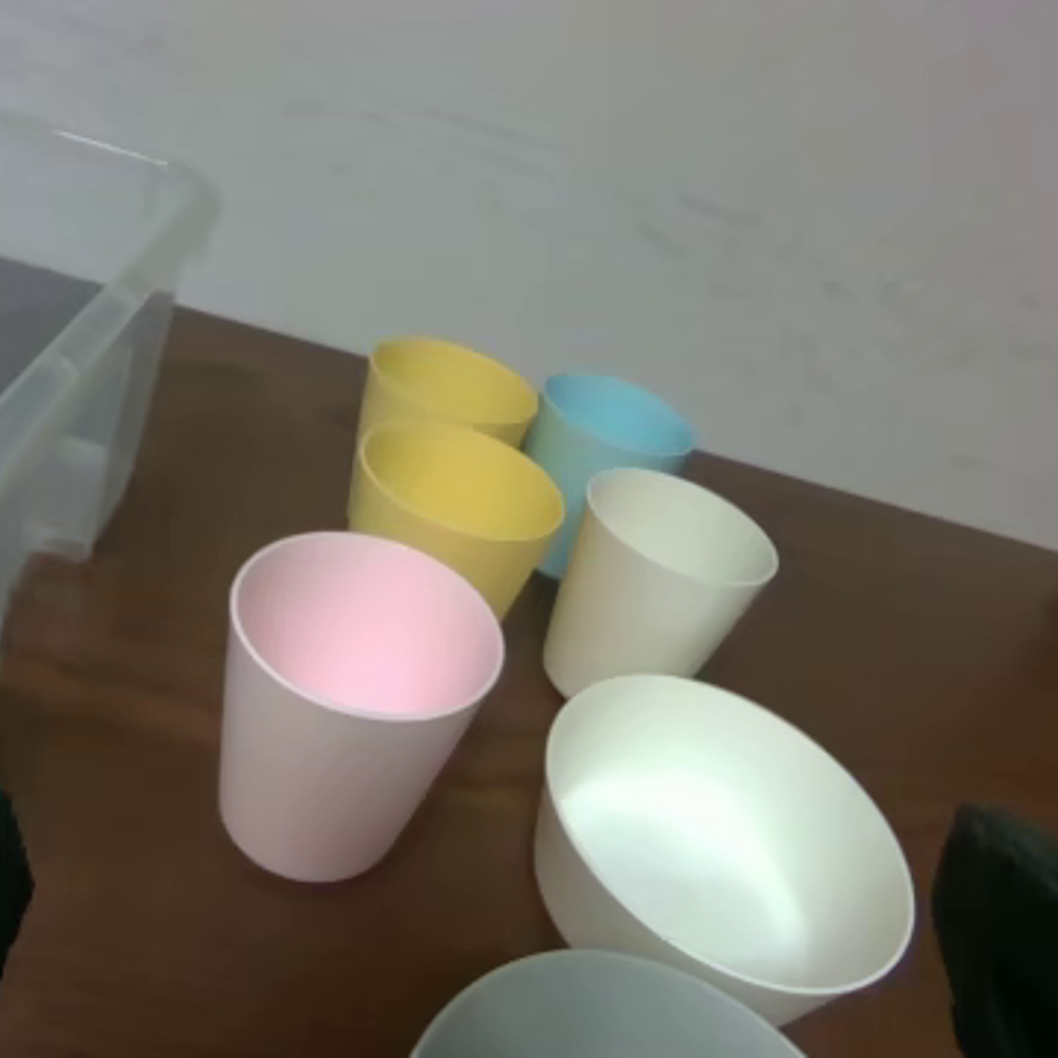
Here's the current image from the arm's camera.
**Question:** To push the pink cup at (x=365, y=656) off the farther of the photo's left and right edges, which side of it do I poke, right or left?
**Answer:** left

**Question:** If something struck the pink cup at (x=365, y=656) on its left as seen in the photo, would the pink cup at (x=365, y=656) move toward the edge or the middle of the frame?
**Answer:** the middle

